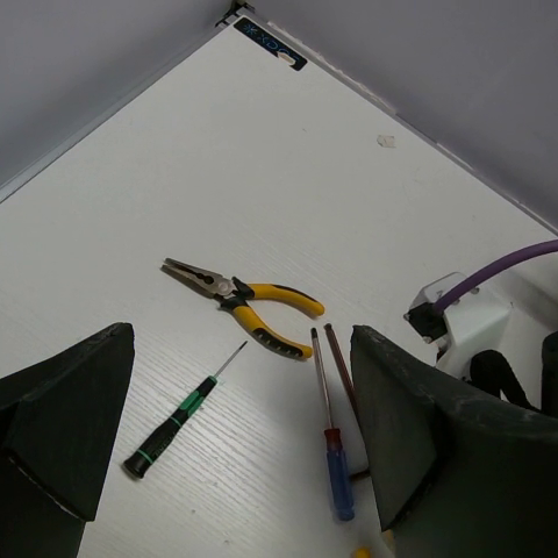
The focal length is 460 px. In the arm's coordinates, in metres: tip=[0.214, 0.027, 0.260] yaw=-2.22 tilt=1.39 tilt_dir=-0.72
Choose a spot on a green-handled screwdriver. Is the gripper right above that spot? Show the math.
Green-handled screwdriver: at (152, 448)
Going straight down, the gripper lands at: (141, 445)
Error right in the image ≈ 0.008 m
Error up in the image ≈ -0.001 m
Image right, in the arm's axes = (cos(yaw), sin(yaw)) = (cos(-2.22), sin(-2.22)) = (-0.605, -0.797)
Image up, in the arm's axes = (-sin(yaw), cos(yaw)) = (0.797, -0.605)
Move = error right × image right + error up × image up = 0.008 × (-0.605, -0.797) + (-0.001) × (0.797, -0.605) = (-0.006, -0.006) m
New position = tip + move = (0.214, 0.027) + (-0.006, -0.006) = (0.208, 0.021) m
Distance to move = √((-0.006)² + (-0.006)²) = 0.008 m
Lined up (within 0.02 m)? 0.008 < 0.02, so yes
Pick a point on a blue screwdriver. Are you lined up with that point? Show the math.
Blue screwdriver: at (336, 453)
Going straight down, the gripper lands at: (141, 445)
Error right in the image ≈ 0.165 m
Error up in the image ≈ 0.002 m
Image right, in the arm's axes = (cos(yaw), sin(yaw)) = (cos(-2.22), sin(-2.22)) = (-0.605, -0.797)
Image up, in the arm's axes = (-sin(yaw), cos(yaw)) = (0.797, -0.605)
Move = error right × image right + error up × image up = 0.165 × (-0.605, -0.797) + 0.002 × (0.797, -0.605) = (-0.098, -0.133) m
New position = tip + move = (0.214, 0.027) + (-0.098, -0.133) = (0.116, -0.106) m
Distance to move = √((-0.098)² + (-0.133)²) = 0.165 m
Lined up (within 0.02 m)? 0.165 ≥ 0.02, so no
